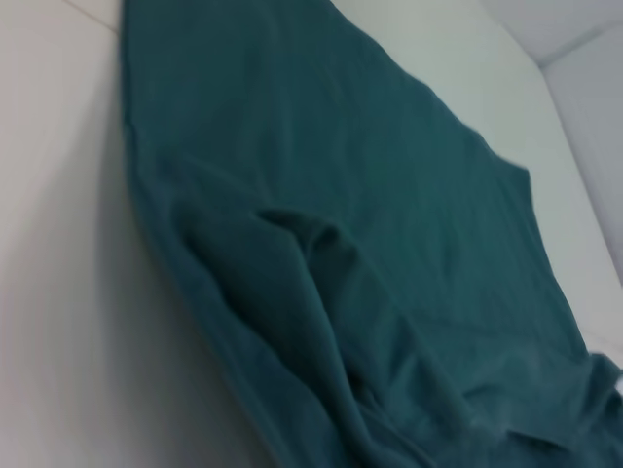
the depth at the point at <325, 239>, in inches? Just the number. 13.4
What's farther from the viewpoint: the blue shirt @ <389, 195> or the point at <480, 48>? point at <480, 48>
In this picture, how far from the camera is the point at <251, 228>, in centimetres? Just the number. 28.7
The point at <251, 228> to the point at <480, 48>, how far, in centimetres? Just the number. 65.2
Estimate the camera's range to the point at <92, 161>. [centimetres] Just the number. 25.0
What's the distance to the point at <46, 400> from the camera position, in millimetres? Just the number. 194
